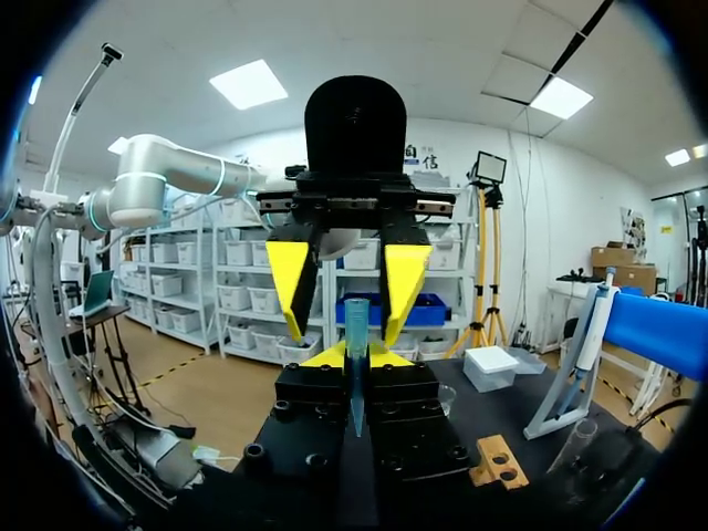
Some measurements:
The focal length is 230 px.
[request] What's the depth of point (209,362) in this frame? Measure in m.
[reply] Around 1.81 m.
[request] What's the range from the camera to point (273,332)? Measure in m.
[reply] Around 1.97 m.
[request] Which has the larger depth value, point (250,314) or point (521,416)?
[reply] Point (250,314).
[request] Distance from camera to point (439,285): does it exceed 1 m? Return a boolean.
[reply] True
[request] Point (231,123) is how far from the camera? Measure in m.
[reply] Around 2.16 m.
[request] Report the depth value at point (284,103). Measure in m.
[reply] Around 1.95 m.
